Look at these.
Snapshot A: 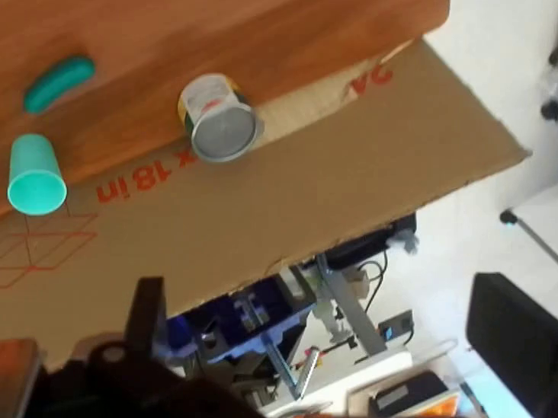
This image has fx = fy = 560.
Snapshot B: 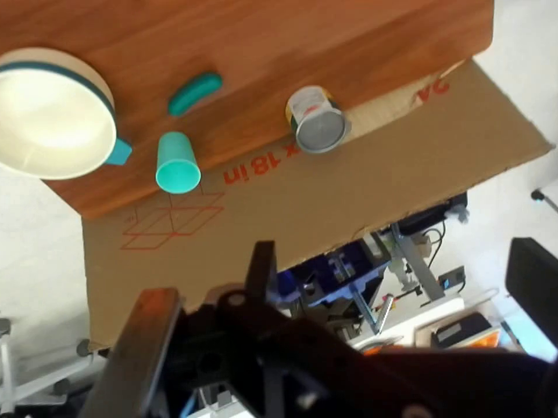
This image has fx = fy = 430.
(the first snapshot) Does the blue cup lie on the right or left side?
Left.

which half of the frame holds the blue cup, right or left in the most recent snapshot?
Left.

